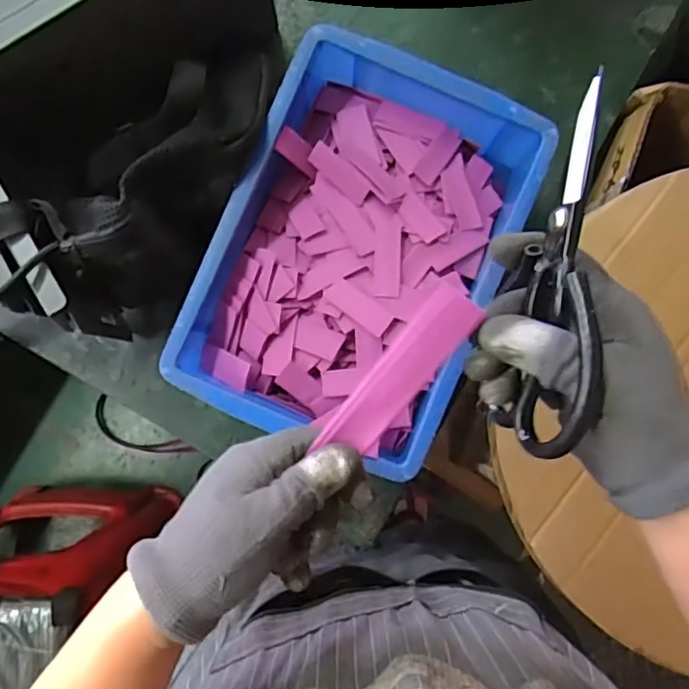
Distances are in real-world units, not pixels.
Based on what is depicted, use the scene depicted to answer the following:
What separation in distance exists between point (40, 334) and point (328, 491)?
1.157ft

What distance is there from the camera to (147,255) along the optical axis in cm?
43.1

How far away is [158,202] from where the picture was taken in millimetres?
420

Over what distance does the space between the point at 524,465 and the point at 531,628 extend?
11.2 cm

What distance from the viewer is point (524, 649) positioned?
0.368m

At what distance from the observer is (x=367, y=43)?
453mm

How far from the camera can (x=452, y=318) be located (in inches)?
11.57

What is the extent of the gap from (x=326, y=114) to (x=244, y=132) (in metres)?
0.101

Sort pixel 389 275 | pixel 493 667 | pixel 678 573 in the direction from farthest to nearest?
pixel 389 275 → pixel 493 667 → pixel 678 573

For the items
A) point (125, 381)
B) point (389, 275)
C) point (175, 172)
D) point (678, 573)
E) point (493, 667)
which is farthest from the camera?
point (125, 381)

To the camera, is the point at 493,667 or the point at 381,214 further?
the point at 381,214

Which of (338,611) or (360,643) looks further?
(338,611)

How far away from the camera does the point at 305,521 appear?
29.9 cm

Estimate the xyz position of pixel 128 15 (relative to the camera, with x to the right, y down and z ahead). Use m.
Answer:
(-0.172, -0.262, 0.482)

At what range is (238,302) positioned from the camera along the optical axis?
47.2cm

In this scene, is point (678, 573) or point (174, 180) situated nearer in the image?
point (678, 573)

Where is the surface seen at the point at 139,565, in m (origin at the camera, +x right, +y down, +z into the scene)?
(-0.097, 0.104, 0.286)

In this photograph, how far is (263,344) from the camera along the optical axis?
1.535 ft

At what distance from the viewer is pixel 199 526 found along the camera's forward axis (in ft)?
0.936

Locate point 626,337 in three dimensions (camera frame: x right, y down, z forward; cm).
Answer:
(13.0, -0.3, 27.8)

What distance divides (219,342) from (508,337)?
271 millimetres

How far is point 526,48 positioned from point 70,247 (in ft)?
1.372

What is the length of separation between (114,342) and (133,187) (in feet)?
0.569
